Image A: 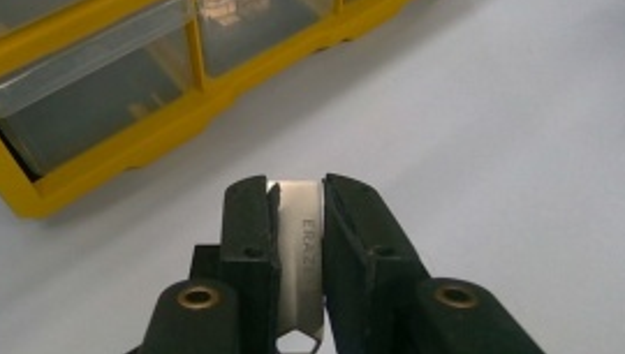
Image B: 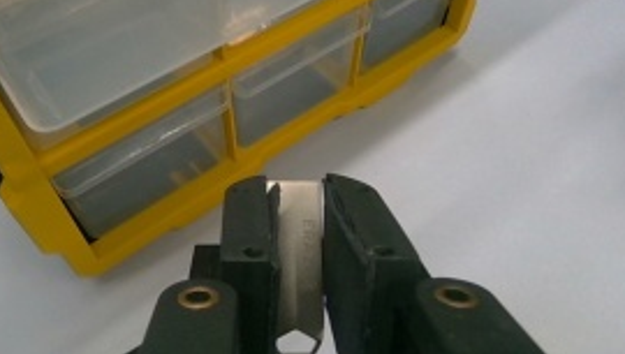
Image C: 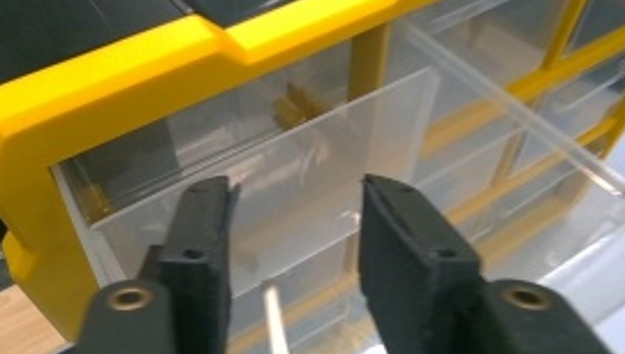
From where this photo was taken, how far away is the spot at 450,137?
0.171 meters
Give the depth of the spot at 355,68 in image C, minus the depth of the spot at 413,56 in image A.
-0.205 meters
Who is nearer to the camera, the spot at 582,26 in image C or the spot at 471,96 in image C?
The spot at 471,96 in image C
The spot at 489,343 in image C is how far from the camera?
0.069 meters
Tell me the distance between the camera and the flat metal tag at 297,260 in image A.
0.094 meters
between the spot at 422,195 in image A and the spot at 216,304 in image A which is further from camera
The spot at 422,195 in image A
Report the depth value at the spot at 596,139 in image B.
0.436 meters
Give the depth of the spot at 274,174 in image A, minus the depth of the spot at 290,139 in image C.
0.179 meters
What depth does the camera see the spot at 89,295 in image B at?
0.324 meters
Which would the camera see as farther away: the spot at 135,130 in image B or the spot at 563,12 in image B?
The spot at 563,12 in image B
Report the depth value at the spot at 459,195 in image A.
0.328 meters
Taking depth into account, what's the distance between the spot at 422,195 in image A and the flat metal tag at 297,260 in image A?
0.242 meters
